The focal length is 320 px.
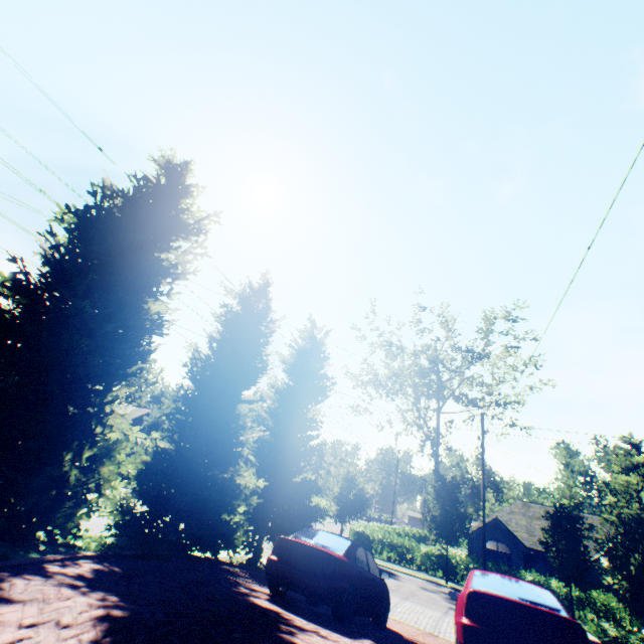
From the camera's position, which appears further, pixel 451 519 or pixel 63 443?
pixel 451 519

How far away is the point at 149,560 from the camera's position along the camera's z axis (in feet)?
23.7

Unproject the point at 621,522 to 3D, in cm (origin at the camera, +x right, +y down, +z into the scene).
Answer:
(1220, 818, 1312)

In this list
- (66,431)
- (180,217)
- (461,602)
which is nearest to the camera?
(461,602)

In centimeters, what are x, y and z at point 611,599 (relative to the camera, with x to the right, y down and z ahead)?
(1892, 1813, 2106)

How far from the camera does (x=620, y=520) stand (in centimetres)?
1312

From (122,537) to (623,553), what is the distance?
1784 cm

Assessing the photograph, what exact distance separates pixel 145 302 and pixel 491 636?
9.54 m

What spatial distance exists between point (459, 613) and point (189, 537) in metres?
8.27

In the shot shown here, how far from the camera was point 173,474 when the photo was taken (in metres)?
10.5

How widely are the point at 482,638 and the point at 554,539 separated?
837 inches

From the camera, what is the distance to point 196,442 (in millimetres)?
10508

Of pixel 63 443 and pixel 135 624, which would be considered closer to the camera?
pixel 135 624

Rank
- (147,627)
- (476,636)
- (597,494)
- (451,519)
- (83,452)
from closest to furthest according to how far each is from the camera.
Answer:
(147,627)
(476,636)
(83,452)
(451,519)
(597,494)

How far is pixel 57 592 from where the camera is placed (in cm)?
407

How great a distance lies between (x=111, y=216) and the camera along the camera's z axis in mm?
7840

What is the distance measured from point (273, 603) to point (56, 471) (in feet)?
16.0

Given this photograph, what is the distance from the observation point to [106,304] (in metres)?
8.28

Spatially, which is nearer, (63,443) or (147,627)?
(147,627)

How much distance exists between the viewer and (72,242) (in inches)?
312

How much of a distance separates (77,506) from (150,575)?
194 cm

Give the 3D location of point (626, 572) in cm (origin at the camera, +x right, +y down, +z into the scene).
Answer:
(1168, 960, 1236)

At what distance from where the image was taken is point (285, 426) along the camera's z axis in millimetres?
15852
